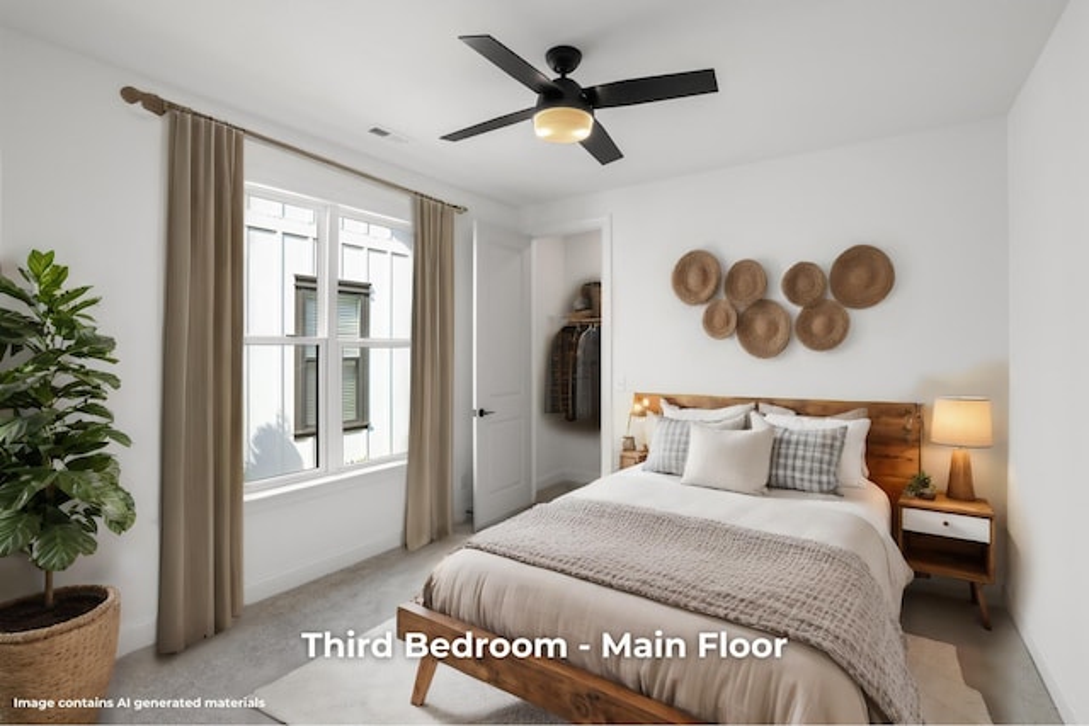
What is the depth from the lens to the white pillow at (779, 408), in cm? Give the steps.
Edges: (756, 407), (796, 412)
Physical size across the view ≈ 25.8 cm
Size in pixels = √((796 − 756)² + (412 − 407)²) = 40 px
Focal length ≈ 550 px
Distance = focal length × physical size ÷ size in pixels = 550 × 25.8 ÷ 40 = 354.8 cm
